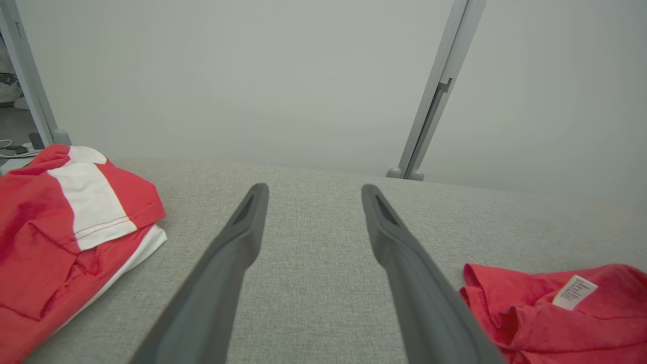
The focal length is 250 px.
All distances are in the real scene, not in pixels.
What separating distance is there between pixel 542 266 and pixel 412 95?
0.460m

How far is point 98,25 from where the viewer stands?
524mm

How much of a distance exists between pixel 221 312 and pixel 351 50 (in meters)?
0.601

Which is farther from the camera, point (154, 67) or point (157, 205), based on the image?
point (154, 67)

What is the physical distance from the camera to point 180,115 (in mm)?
636

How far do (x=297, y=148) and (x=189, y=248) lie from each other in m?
0.478

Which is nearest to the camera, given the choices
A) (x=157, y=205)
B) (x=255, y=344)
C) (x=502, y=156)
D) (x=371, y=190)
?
(x=371, y=190)

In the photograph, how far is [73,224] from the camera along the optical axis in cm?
20.3

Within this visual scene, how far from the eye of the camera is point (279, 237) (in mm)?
262

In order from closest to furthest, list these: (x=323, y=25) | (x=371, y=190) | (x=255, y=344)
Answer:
(x=371, y=190) < (x=255, y=344) < (x=323, y=25)

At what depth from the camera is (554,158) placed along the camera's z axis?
27.67 inches

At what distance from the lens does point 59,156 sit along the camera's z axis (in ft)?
0.843

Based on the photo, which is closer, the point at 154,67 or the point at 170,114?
the point at 154,67

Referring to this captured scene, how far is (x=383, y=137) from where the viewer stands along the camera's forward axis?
2.204 feet

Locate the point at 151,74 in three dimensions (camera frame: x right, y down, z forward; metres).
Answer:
(-0.414, -0.248, 0.583)

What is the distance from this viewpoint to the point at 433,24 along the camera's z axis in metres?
0.532

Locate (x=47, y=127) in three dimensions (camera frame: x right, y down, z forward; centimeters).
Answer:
(-77.3, -13.9, 65.0)

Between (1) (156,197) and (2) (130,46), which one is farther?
(2) (130,46)

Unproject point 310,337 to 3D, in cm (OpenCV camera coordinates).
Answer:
(-0.9, 12.1, 18.2)

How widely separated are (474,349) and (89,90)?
2.855 feet

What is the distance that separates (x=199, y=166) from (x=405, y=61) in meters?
0.499

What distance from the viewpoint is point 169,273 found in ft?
0.695
